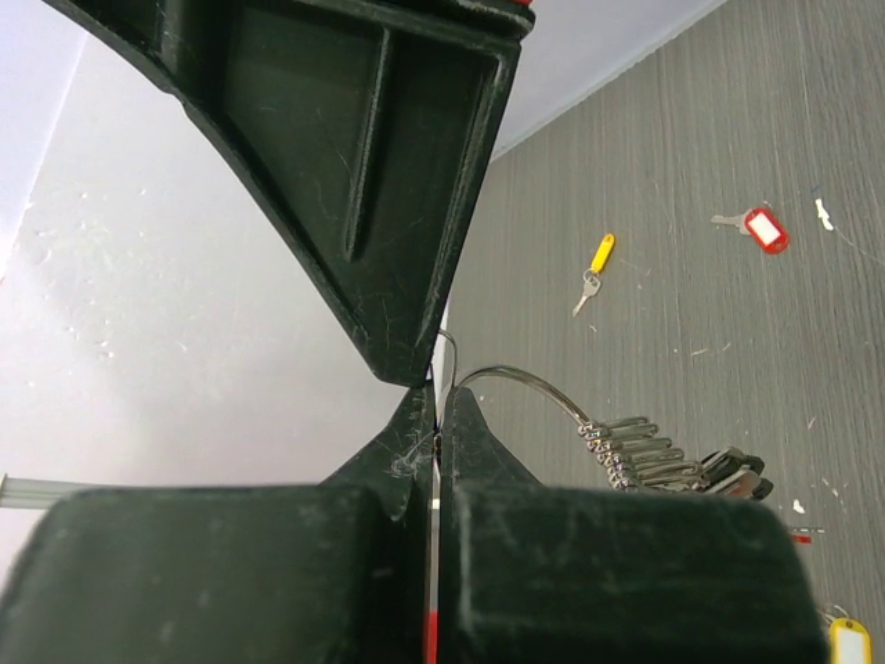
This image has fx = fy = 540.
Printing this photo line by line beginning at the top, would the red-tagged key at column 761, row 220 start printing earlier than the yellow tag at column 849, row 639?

Yes

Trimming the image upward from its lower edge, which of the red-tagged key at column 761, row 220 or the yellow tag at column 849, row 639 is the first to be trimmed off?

The yellow tag

